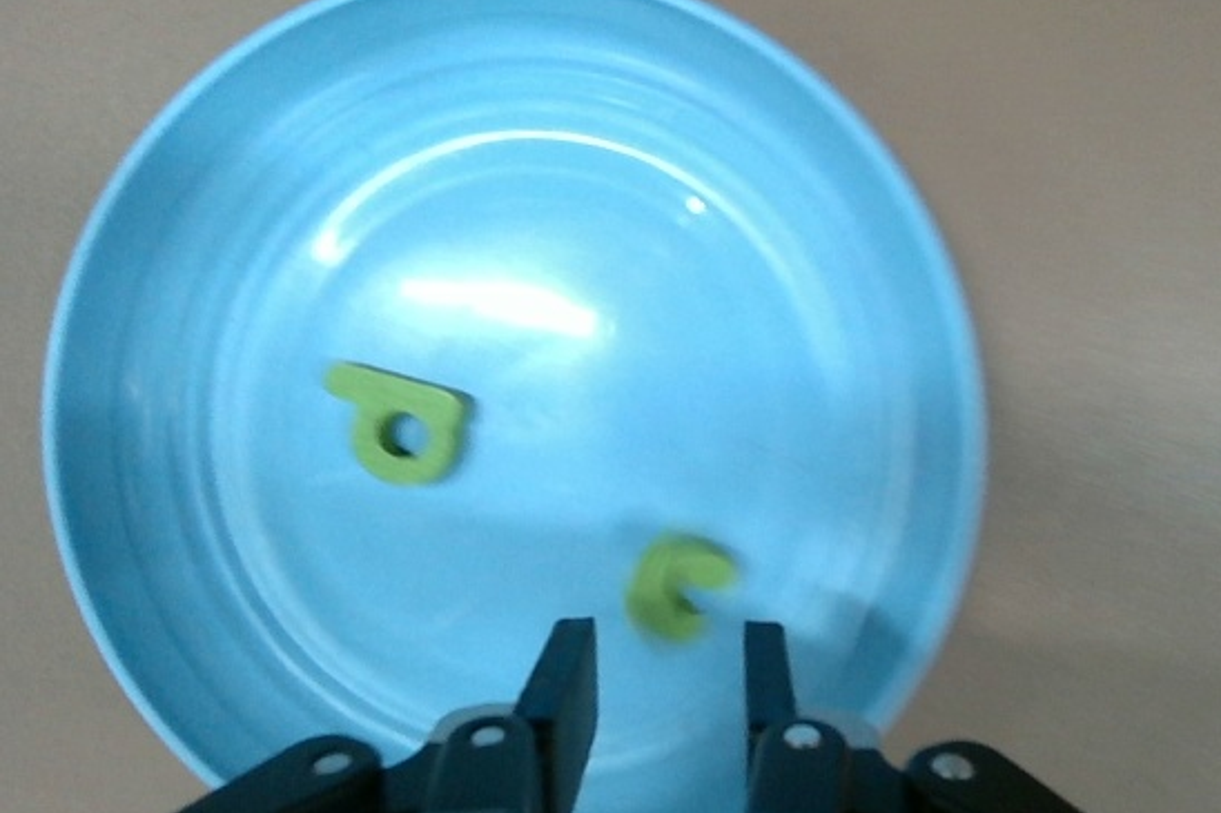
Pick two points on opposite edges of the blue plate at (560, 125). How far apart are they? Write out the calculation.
Actual size ~ 19.8 cm
Edge pixels: (72, 261), (967, 565)
Apparent size = sqrt((967 - 72)**2 + (565 - 261)**2) = 945 px
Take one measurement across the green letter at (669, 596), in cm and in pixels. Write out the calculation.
Actual size ~ 2.5 cm
Edge pixels: (645, 632), (708, 540)
Apparent size = sqrt((708 - 645)**2 + (632 - 540)**2) = 112 px
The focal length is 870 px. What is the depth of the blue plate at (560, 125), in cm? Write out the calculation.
Distance = focal length * actual size / apparent size = 870 * 19.8 / 945 = 18.2 cm
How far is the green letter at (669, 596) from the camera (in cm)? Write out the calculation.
Distance = focal length * actual size / apparent size = 870 * 2.5 / 112 = 19.4 cm
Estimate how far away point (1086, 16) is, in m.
0.201
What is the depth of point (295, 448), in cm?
19.8
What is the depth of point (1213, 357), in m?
0.203
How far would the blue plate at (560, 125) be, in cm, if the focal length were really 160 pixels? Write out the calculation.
Distance = focal length * actual size / apparent size = 160 * 19.8 / 945 = 3.4 cm
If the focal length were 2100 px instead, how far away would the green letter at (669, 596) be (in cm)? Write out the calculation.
Distance = focal length * actual size / apparent size = 2100 * 2.5 / 112 = 46.9 cm
